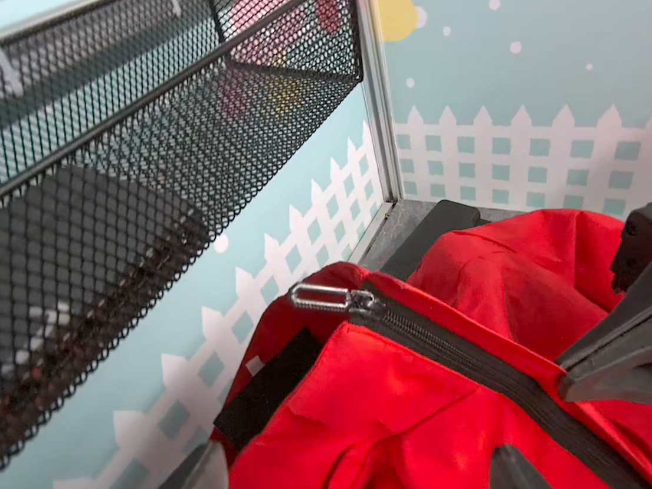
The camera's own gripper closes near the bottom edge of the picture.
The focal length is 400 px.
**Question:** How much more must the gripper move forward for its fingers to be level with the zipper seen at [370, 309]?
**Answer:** 0.084 m from the fingertips.

